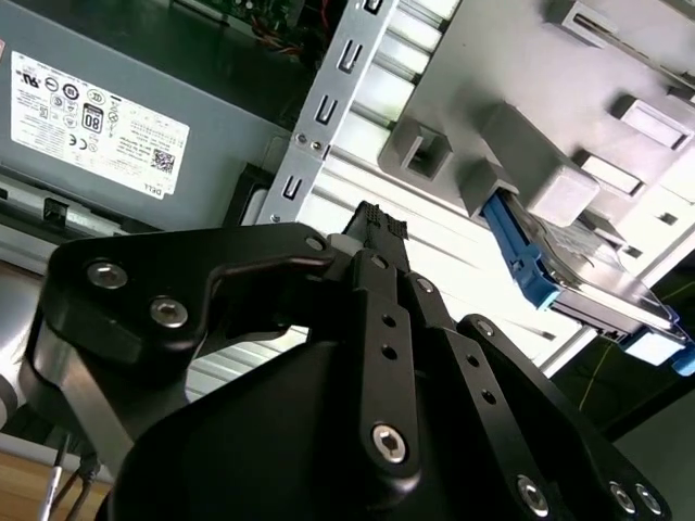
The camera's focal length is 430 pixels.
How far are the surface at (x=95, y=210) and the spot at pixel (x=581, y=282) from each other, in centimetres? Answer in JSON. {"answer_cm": 26.5}
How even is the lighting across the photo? It is uneven, with very bright metal near the middle and deep shadow in some of the corners.
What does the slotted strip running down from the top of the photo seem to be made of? Grey metal
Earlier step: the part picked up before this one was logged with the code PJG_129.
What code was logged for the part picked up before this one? The part was logged with the code PJG_129.
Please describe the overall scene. A black gripper with silver screws reaches into what looks like the inside of a computer case. A grey metal box with a white printed label is at the upper left, and a metal part with blue plastic pieces is on the right. Bright metal panels with slots and ridges fill much of the background.
